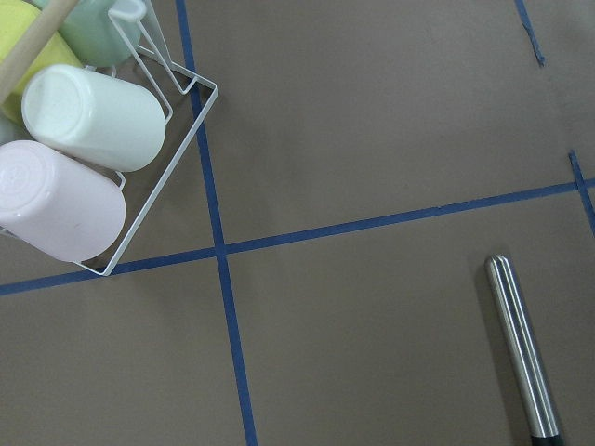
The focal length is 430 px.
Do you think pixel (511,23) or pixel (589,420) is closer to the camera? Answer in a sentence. In the depth comparison of pixel (511,23) and pixel (589,420), the closer one is pixel (589,420).
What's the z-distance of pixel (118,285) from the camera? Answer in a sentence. Pixel (118,285) lies at roughly 16.6 inches from the camera.
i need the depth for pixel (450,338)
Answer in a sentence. The estimated depth of pixel (450,338) from the camera is 17.1 inches.
